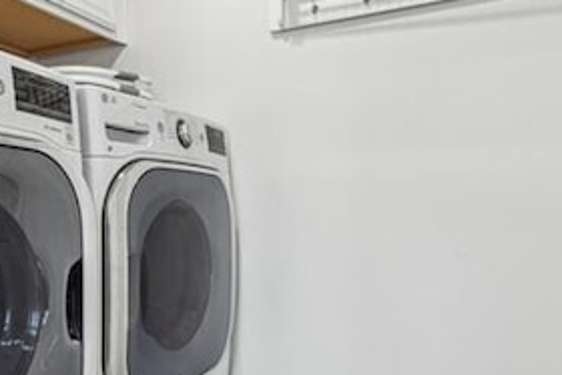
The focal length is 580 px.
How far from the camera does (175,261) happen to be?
141cm

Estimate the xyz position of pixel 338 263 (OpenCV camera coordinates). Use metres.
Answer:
(0.15, 0.22, 1.74)

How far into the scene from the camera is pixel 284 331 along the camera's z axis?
1.77 metres

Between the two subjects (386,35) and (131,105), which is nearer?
(131,105)

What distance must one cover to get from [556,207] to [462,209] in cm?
20

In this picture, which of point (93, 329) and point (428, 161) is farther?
point (428, 161)

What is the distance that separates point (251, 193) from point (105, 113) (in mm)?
767

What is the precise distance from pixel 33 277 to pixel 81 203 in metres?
0.17

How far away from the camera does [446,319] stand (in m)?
1.62

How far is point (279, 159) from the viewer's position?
183cm

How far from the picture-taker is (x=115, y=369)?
1.09 meters

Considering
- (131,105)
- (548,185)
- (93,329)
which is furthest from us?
(548,185)

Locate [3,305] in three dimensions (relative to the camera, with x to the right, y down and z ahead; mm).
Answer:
(-450, 192, 856)

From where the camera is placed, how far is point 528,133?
1598 millimetres

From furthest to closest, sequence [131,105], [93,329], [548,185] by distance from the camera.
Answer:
[548,185] → [131,105] → [93,329]

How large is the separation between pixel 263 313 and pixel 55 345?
94 cm

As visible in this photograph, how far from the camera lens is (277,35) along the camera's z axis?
1857 millimetres

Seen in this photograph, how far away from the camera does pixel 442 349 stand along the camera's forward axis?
162cm

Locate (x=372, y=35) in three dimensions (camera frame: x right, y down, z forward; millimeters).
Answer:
(232, -417, 1754)

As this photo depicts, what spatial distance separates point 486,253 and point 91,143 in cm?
104

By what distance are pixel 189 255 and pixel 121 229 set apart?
0.38 metres

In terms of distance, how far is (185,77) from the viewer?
196 centimetres
